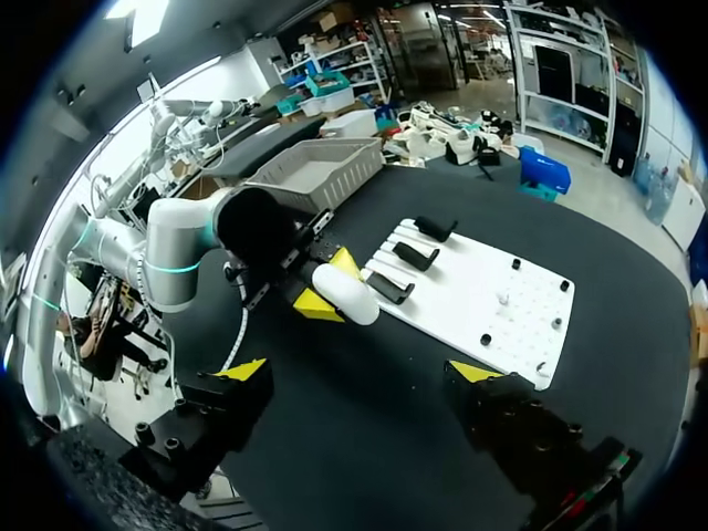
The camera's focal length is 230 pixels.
Where along the depth axis is point (x=252, y=152), counting from the camera? (Unit: cm) Answer in a sentence. Answer: The camera sees point (x=252, y=152) at a depth of 120 cm.
So how far away from us is point (x=497, y=100) in this picture? (Unit: cm) Answer in a sentence. Answer: The estimated depth of point (x=497, y=100) from the camera is 267 cm.
Work out how far point (x=465, y=132) is from the camera's viewpoint. (Unit: cm) Answer in a sentence. Answer: The photo places point (x=465, y=132) at a depth of 63 cm.
